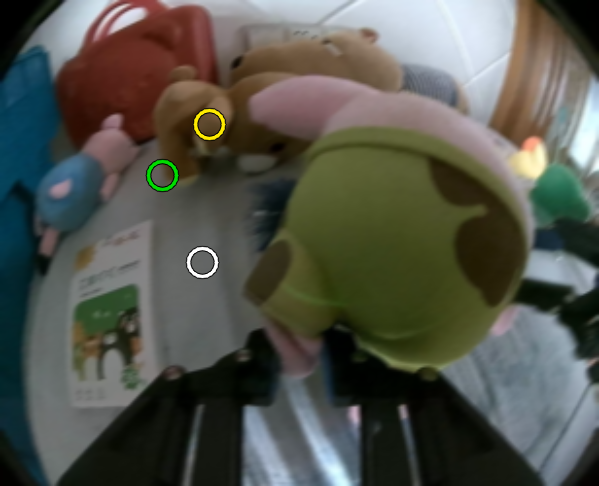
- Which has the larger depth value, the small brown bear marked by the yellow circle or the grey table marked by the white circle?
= grey table
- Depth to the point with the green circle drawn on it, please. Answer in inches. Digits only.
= 9
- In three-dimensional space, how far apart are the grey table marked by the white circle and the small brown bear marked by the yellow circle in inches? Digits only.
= 4
